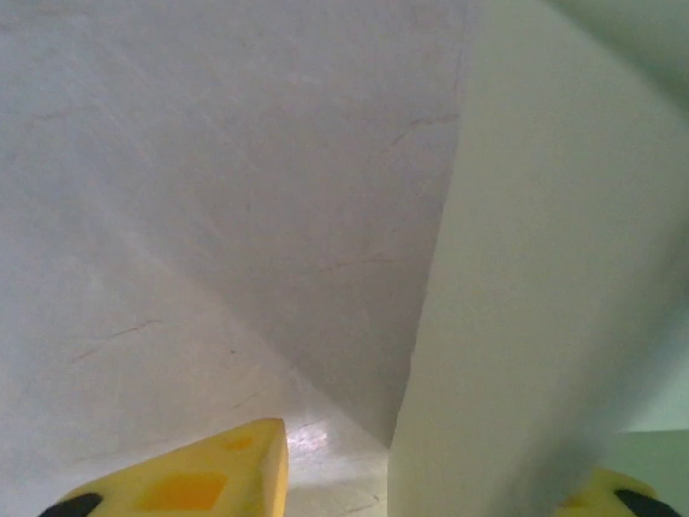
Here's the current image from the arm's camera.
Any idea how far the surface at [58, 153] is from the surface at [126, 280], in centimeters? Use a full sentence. The distance separating the surface at [58, 153] and the surface at [126, 280] is roughly 2.6 cm.
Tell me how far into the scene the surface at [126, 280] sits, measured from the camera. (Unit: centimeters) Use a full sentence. The z-distance from the camera to the surface at [126, 280] is 9.2 cm.
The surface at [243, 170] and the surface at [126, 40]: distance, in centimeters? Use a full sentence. The distance of the surface at [243, 170] from the surface at [126, 40] is about 3.0 cm.
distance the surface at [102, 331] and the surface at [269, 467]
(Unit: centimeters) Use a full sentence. The vector from the surface at [102, 331] to the surface at [269, 467] has a length of 4.4 cm.
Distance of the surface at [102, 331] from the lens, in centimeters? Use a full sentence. From the viewpoint of this photo, the surface at [102, 331] is 9.3 cm away.
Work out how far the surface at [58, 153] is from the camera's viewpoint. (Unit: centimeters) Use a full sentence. The range from the camera to the surface at [58, 153] is 8.6 cm.
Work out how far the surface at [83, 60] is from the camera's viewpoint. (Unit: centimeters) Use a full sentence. The distance from the camera to the surface at [83, 60] is 8.4 cm.
